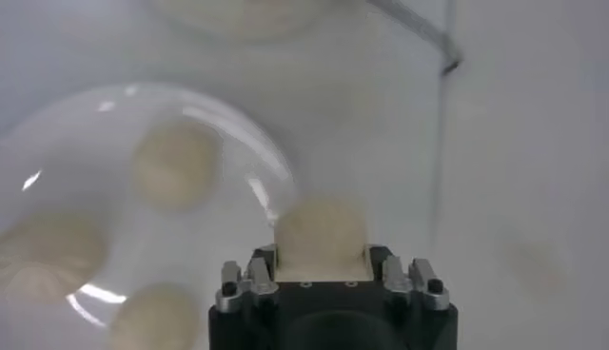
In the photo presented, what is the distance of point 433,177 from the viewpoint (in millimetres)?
386

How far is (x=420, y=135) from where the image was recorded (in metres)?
0.382

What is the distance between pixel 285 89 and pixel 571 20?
1.326 feet

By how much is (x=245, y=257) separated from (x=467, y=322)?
0.277 meters

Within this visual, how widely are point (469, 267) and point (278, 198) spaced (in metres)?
0.247

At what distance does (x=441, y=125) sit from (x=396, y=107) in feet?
0.211

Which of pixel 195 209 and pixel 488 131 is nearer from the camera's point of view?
pixel 195 209

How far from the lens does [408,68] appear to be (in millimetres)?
380

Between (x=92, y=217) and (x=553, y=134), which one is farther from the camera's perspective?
(x=553, y=134)

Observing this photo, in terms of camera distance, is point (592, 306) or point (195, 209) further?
point (592, 306)

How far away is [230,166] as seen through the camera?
0.331 m

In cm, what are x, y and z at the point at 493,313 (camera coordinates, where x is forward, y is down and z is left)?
(38.7, 16.6, -22.9)

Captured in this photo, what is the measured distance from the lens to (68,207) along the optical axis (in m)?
0.286

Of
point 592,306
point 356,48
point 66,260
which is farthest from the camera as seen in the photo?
point 592,306

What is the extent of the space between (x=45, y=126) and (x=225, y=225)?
18.3 centimetres

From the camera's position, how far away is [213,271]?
0.324m

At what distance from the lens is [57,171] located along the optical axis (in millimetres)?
284

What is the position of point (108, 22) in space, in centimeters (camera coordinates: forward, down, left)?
(30.1, -15.0, 19.2)

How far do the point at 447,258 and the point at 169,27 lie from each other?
1.324 feet

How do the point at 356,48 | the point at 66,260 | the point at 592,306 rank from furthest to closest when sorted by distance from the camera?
1. the point at 592,306
2. the point at 356,48
3. the point at 66,260

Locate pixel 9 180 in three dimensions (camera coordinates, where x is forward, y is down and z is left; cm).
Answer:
(27.1, 0.1, 25.8)

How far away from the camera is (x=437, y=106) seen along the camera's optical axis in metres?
0.389

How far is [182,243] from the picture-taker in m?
0.315
